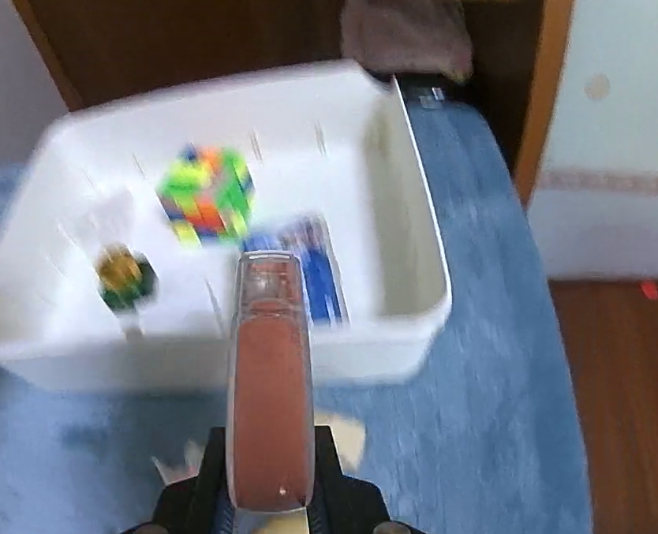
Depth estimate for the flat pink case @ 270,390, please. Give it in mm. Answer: around 88 mm
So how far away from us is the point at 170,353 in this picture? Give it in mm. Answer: around 258 mm
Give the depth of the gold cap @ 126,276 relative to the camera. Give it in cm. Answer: around 33.5 cm
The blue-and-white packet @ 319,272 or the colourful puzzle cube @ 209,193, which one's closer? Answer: the blue-and-white packet
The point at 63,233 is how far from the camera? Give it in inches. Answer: around 15.5 in
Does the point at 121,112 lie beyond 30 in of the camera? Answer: no
